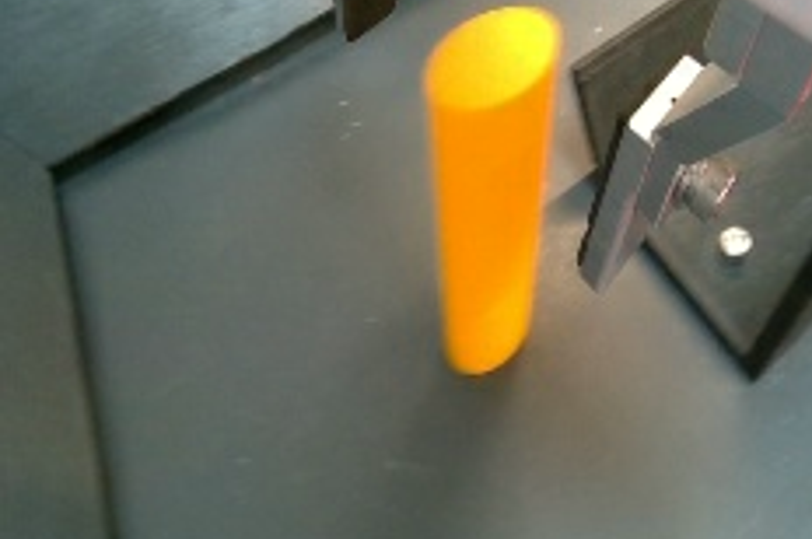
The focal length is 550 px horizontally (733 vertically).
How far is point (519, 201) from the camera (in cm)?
14.6
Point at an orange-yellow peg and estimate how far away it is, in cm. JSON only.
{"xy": [491, 82], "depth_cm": 12.6}
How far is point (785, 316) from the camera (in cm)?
16.9
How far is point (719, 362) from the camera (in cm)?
19.8
